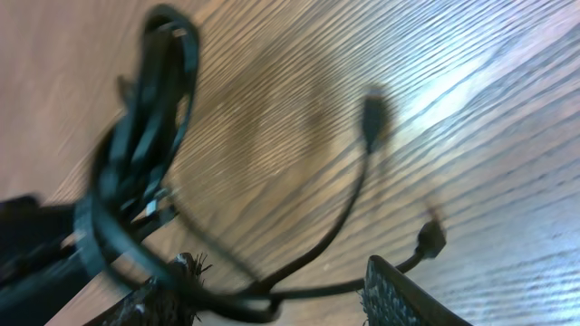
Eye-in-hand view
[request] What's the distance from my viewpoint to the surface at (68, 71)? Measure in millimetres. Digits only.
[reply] 404
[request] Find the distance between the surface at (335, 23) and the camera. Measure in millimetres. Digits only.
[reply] 198
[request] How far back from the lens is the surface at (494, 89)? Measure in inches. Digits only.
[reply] 6.2
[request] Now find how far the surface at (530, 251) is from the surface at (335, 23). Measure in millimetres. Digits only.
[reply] 178
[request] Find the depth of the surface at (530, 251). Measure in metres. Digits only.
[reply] 0.159
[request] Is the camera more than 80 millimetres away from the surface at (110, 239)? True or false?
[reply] True.
